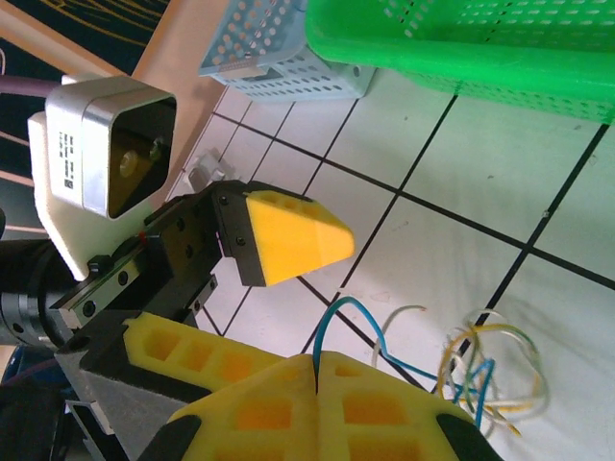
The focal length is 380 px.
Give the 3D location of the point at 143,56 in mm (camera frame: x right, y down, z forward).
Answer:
(-250, -273, 576)

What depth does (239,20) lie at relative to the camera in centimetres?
44.9

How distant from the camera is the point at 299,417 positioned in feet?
0.208

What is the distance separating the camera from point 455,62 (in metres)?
0.157

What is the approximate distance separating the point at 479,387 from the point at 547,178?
121mm

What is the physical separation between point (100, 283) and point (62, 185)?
0.041 metres

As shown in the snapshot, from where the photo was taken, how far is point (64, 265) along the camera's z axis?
174mm

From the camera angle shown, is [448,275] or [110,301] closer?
[110,301]

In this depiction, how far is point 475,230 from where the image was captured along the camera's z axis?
0.755 ft

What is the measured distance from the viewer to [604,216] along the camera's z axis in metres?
0.186

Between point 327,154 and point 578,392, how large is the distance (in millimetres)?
257

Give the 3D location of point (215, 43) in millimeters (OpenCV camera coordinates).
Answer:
(-106, -221, 437)

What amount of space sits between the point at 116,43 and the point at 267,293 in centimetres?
46.2

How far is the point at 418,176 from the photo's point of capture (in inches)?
10.76

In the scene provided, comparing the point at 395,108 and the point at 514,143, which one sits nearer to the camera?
the point at 514,143

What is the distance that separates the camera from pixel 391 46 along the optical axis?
190 mm

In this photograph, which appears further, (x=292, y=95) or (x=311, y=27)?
(x=292, y=95)
